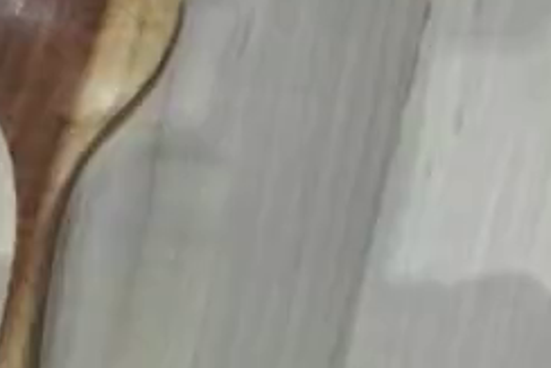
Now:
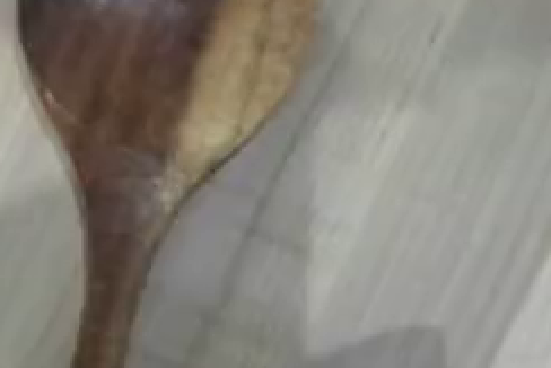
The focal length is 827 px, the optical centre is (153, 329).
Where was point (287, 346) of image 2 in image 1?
[203, 239]
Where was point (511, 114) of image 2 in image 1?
[345, 0]
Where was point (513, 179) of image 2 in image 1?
[360, 54]
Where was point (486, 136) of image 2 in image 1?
[329, 25]
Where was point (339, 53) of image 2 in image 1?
out of view
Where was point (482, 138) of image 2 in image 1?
[325, 28]
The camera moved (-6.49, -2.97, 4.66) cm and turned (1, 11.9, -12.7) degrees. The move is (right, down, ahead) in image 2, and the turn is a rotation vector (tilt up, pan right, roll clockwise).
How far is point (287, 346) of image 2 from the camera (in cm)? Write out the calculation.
Same point in image 1: (203, 239)
Lens distortion: small
With the camera's turn undone = (203, 239) rotated by (-1, -11.9, 12.7) degrees = (49, 247)
Disparity in x = 49 - 287 = -238 px
Pixels from centre = 49 - 153 = -104 px
Depth = (focal length * move right - pixels from centre * move ahead) / disparity = (827 * (-6.49) - (-104) * 4.66) / (-238) = (-5367.23 - (-484.64)) / (-238) = -4882.59 / (-238) = 20.5 cm
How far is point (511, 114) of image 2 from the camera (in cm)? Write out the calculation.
Same point in image 1: (345, 0)
Lens distortion: small
With the camera's turn undone = (345, 0) rotated by (-1, -11.9, 12.7) degrees = (233, 57)
Disparity in x = 233 - 511 = -278 px
Pixels from centre = 233 - 153 = 80 px
Depth = (focal length * move right - pixels from centre * move ahead) / disparity = (827 * (-6.49) - 80 * 4.66) / (-278) = (-5367.23 - 372.8) / (-278) = -5740.03 / (-278) = 20.6 cm
